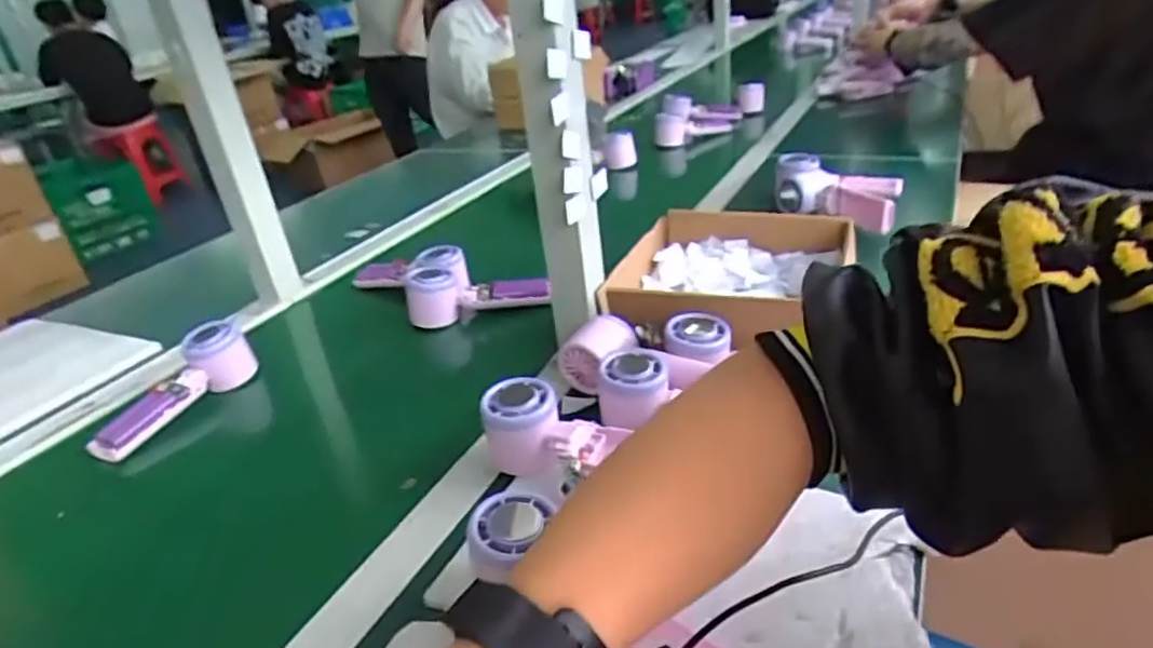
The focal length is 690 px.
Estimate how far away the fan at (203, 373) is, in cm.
66.9
